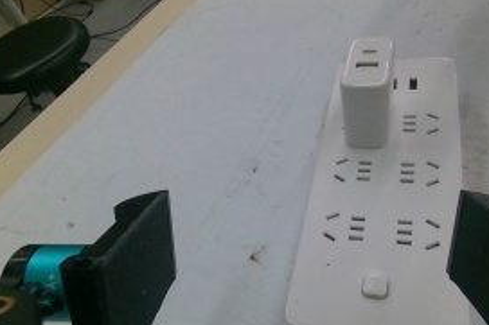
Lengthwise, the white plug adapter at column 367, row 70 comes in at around 6.5 cm.
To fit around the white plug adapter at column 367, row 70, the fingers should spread 2.6 cm.
